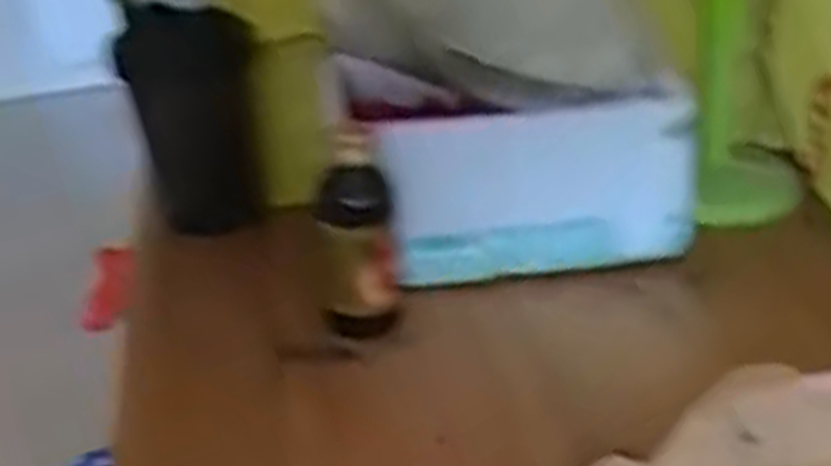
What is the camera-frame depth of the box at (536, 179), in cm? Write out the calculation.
Edge pixels: (394, 206), (694, 179)
Actual size across the line of sight ~ 18.3 cm
Size in pixels = sqrt((694 - 394)**2 + (206 - 179)**2) = 301 px
Focal length ~ 1190 px
Distance = focal length * actual size / size in pixels = 1190 * 18.3 / 301 = 72.3 cm
